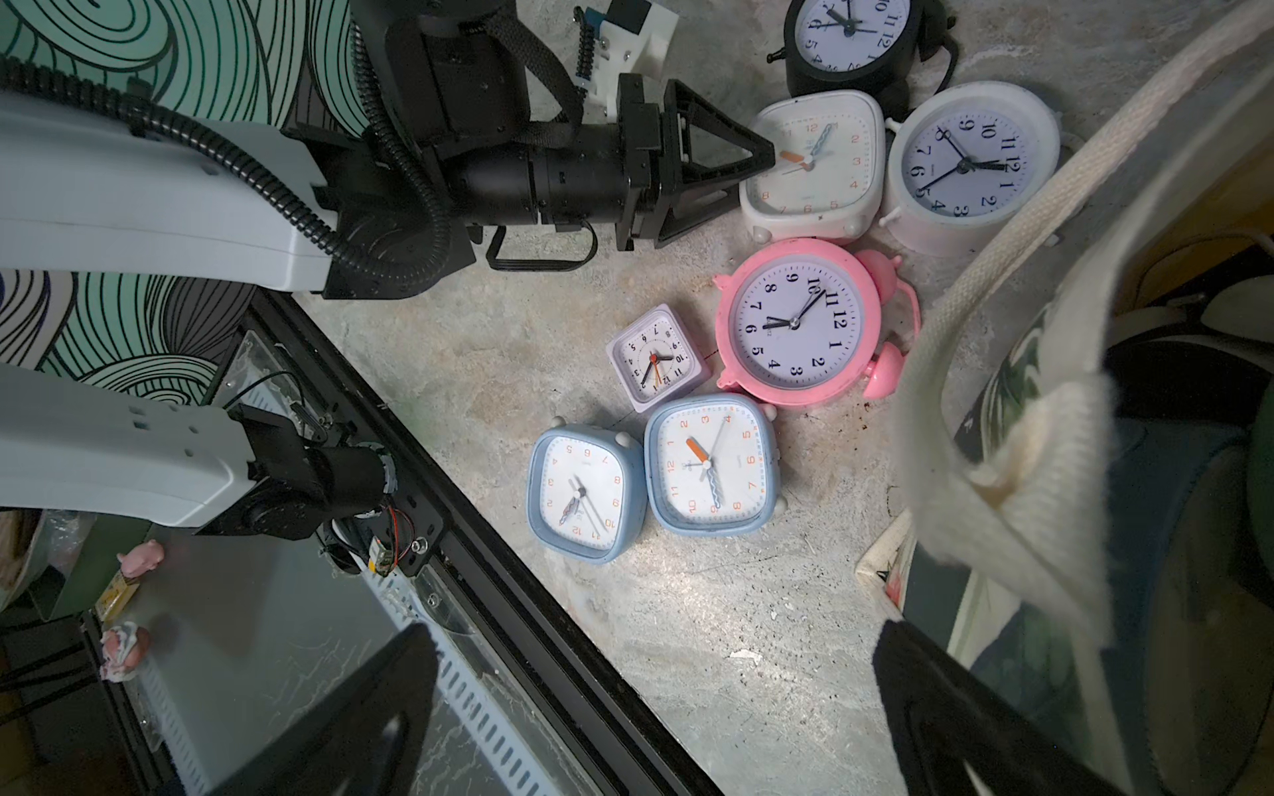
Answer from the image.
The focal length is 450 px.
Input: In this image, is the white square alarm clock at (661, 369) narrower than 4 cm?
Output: No.
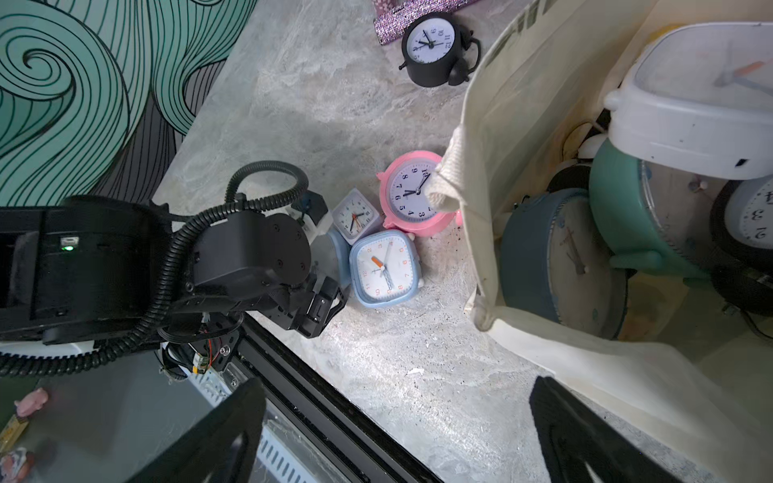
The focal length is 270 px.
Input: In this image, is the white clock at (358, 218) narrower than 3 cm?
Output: No.
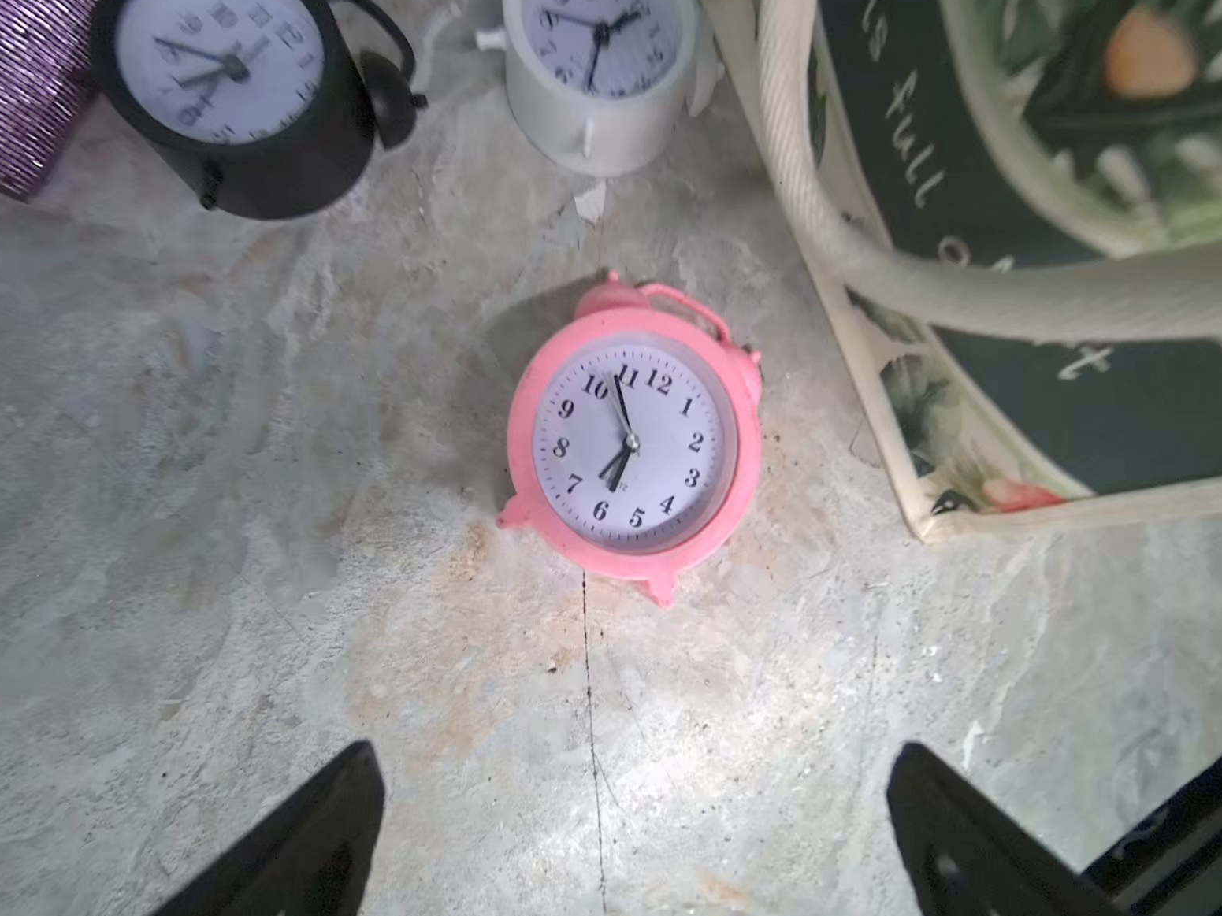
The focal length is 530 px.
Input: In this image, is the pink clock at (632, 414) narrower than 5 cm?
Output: No.
